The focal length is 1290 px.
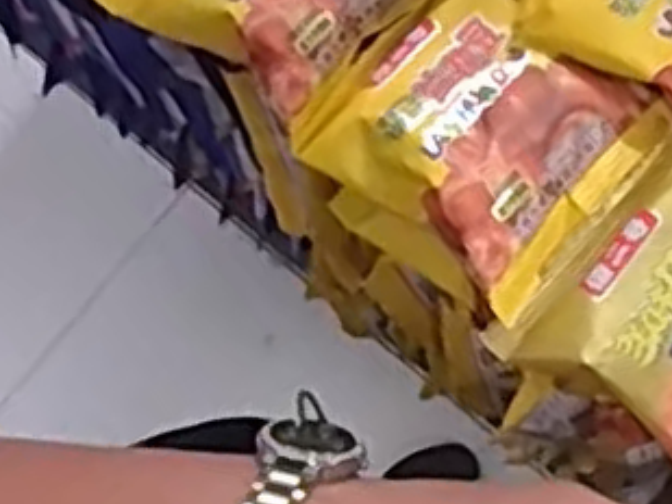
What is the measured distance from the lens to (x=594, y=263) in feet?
1.211

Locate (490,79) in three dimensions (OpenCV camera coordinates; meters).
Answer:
(0.046, -0.051, 0.380)

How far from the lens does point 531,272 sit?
0.370m

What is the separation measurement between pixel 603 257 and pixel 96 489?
0.559 feet

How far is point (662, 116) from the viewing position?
38.2 cm

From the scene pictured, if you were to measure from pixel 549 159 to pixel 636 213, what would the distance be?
0.098 ft

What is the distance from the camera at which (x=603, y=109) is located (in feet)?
1.248

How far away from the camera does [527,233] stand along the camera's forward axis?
36.8 centimetres

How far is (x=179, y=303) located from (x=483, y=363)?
117.0 centimetres

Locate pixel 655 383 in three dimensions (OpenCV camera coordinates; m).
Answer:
(0.088, 0.036, 0.349)

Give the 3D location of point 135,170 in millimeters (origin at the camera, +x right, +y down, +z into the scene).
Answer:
(-233, -96, 1543)

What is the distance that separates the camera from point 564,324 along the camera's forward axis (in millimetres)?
370

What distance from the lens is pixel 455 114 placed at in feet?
1.227

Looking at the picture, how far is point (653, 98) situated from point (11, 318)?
1.295 meters

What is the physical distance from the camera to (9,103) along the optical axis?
5.398 ft

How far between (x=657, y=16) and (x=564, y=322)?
0.309ft

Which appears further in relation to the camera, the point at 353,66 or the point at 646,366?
the point at 353,66

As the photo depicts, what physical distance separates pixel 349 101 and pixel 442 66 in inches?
1.17
